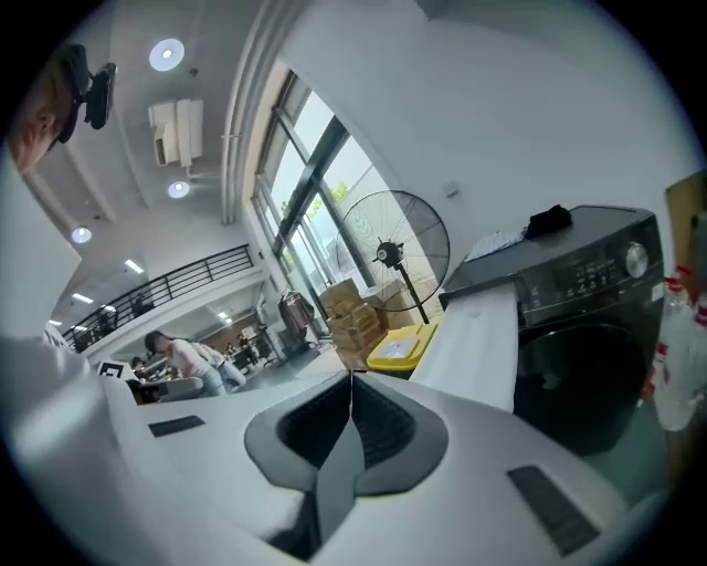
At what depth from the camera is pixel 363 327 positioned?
52.62 inches

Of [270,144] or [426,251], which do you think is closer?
[426,251]

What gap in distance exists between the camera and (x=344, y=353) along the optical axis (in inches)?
58.23

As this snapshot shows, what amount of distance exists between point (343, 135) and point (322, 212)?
110.4cm

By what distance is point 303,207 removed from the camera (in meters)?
2.605

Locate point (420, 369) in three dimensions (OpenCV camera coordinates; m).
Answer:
(0.125, 0.156, 0.286)

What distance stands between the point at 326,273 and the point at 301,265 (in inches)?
35.35

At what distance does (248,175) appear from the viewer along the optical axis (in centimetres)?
335.8

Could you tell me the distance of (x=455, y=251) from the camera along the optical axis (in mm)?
1033

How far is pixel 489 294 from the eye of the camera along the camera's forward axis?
1.123 feet

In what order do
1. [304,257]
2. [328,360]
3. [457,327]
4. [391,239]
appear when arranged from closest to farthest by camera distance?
[457,327] → [391,239] → [328,360] → [304,257]

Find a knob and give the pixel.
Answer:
[632,257]

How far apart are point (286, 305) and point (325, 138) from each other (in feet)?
9.700

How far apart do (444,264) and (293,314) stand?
10.011ft

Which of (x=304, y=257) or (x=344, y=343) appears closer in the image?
(x=344, y=343)

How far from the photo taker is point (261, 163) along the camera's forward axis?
3.193 m

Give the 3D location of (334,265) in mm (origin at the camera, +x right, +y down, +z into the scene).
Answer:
(-325, -347, 2628)

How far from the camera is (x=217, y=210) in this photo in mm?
4309
